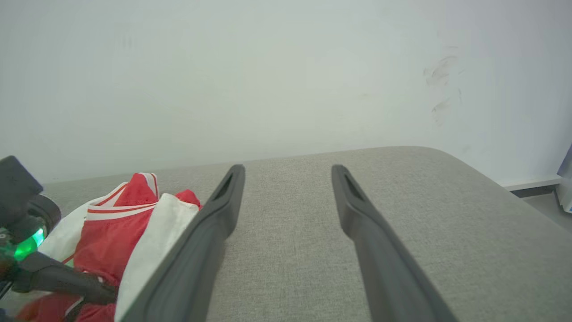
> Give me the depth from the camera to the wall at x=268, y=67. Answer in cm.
51.1 cm.
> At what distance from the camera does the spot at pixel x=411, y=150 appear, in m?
The camera is 0.432 m from the spot at pixel x=411, y=150.
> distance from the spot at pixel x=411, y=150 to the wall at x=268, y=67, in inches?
I get 14.2 in.
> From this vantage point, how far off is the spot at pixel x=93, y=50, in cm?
Roughly 48.3 cm from the viewpoint.
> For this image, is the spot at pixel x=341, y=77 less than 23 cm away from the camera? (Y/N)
N
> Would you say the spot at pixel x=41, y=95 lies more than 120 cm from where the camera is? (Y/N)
N
